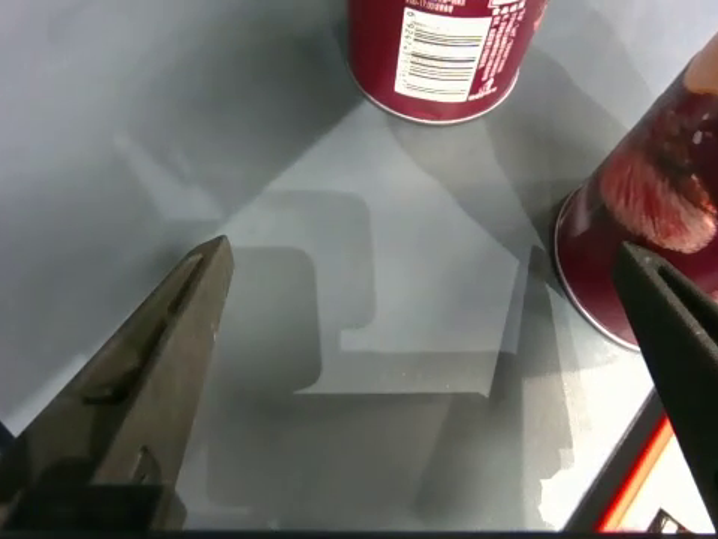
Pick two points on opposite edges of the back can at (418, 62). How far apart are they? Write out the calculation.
Real size ≈ 6.0 cm
Edges: (349, 62), (521, 62)
Apparent size = 521 - 349 = 172 px
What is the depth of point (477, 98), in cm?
17.0
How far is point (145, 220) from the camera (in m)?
0.166
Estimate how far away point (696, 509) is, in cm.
14.7
